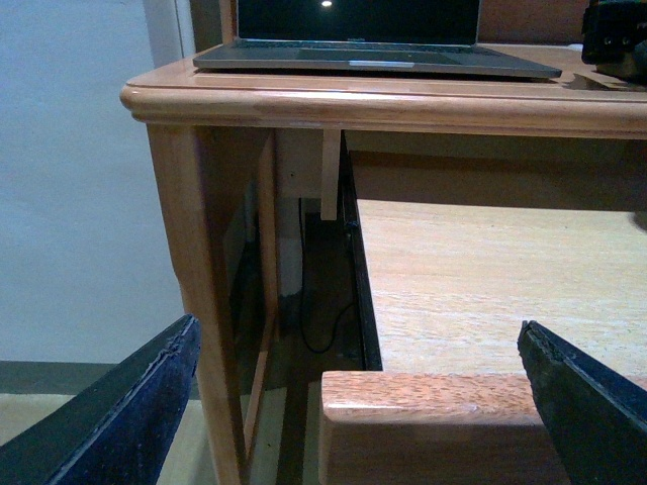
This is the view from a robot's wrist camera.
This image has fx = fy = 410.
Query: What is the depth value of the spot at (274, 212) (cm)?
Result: 90.4 cm
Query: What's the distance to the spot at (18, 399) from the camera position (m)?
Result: 0.905 m
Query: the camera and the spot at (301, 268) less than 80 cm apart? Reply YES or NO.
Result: NO
